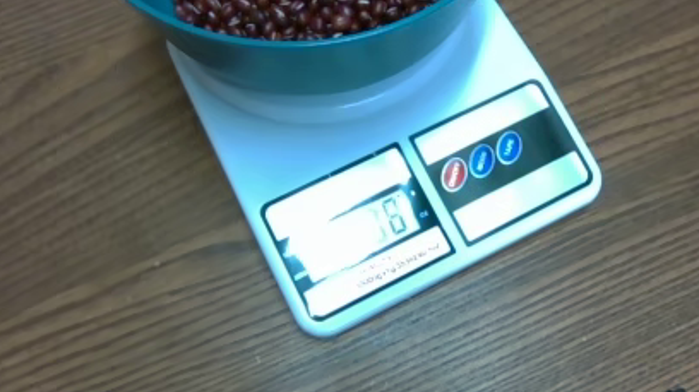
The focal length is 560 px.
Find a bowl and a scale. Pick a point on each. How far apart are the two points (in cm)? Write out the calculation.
Bowl: at (300, 67), depth ≈ 18.6 cm
Scale: at (403, 173), depth ≈ 24.7 cm
Gap across the image ≈ 4.6 cm
Depth gap = 24.7 − 18.6 = 6.1 cm
Total distance = √(gap across the image² + depth gap²) = √(4.6² + 6.1²) = 7.6 cm
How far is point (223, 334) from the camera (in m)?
0.246
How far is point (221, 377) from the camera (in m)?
0.241
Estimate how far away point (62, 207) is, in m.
0.263
